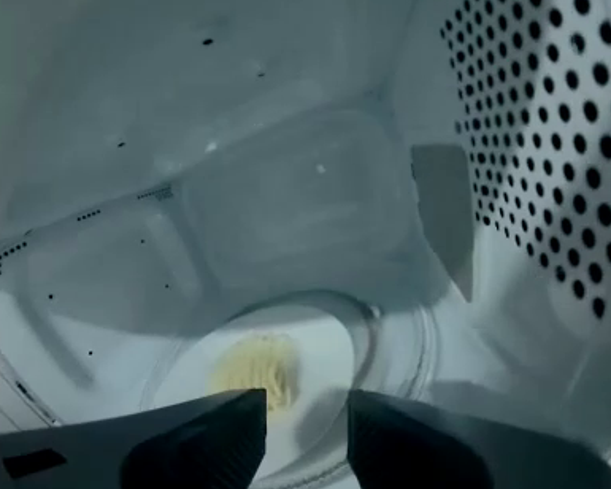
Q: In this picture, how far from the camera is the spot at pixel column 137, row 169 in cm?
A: 20.6 cm
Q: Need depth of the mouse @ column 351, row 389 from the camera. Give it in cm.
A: no mouse in view
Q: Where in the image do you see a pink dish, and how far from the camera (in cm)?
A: no pink dish in view
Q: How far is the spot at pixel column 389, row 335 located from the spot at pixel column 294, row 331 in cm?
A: 7.4 cm
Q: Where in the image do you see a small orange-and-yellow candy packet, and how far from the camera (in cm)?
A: not in view
